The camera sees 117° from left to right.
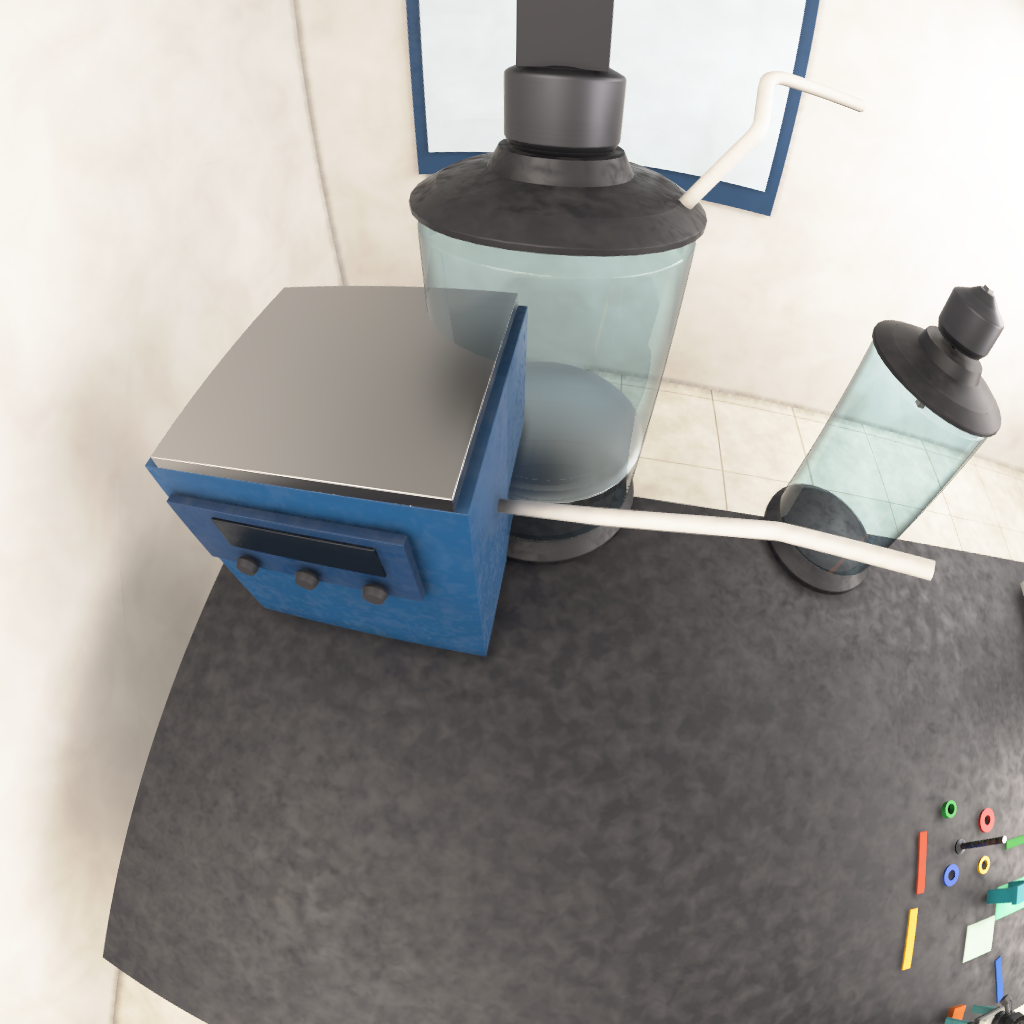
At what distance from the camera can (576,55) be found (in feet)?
1.70

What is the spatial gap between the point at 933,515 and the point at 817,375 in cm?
122.5

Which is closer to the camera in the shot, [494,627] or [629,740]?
[629,740]

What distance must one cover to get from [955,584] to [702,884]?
4.350 feet

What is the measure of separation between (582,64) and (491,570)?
944 mm

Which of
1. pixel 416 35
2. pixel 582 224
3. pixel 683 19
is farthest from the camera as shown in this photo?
pixel 416 35

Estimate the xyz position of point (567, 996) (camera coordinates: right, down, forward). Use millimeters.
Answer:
(117, 1023, 701)

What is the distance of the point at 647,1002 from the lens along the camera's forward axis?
67.9 cm

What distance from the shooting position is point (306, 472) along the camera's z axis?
2.253 feet

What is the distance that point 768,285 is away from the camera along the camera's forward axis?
2.33 meters

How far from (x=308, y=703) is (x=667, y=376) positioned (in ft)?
9.09

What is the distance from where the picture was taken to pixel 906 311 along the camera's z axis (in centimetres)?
215.0

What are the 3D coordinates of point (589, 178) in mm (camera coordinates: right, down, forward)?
(121, -521, 656)

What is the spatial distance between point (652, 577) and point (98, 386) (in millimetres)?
1842

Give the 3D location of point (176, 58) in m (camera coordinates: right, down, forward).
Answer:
(-1.214, -1.641, 0.973)

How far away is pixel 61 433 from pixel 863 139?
3.47 meters

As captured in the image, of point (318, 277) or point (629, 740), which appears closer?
point (629, 740)

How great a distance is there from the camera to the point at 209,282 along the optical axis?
5.436ft

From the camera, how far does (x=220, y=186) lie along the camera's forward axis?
1.52m

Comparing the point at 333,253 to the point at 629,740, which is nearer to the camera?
the point at 629,740

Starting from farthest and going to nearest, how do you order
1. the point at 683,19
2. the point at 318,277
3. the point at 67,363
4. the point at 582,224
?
the point at 318,277 → the point at 683,19 → the point at 67,363 → the point at 582,224

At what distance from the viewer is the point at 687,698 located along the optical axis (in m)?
1.10

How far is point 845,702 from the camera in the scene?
41.98 inches
